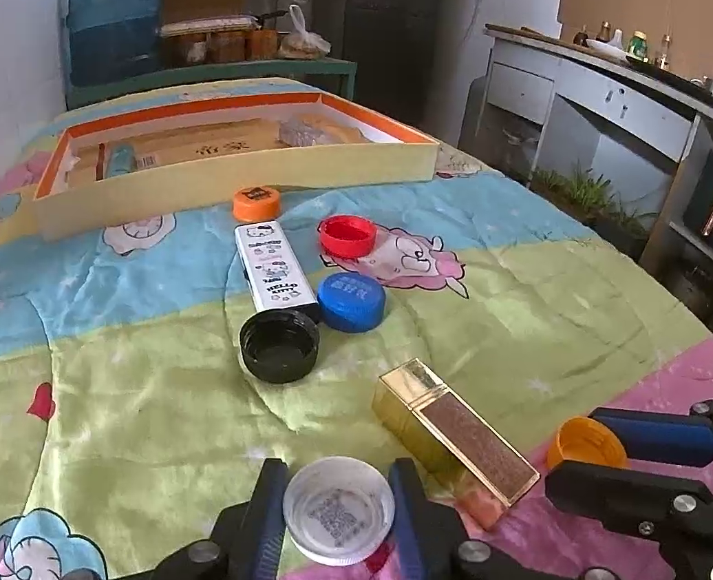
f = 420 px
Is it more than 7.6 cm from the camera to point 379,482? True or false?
true
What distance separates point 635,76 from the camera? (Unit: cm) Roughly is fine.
89 cm
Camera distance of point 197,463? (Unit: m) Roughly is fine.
0.12 m
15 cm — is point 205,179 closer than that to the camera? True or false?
false
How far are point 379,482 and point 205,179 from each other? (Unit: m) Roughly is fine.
0.22 m
